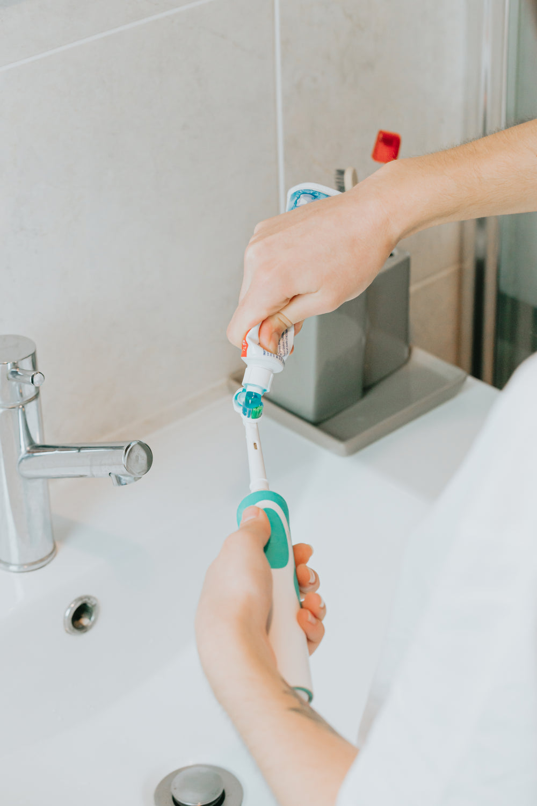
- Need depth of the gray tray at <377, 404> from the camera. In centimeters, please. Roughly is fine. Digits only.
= 119
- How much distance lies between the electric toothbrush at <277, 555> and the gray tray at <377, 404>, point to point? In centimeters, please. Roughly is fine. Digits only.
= 40
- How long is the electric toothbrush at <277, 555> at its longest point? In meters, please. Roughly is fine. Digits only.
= 0.20
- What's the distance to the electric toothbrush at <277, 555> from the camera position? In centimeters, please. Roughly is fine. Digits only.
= 82
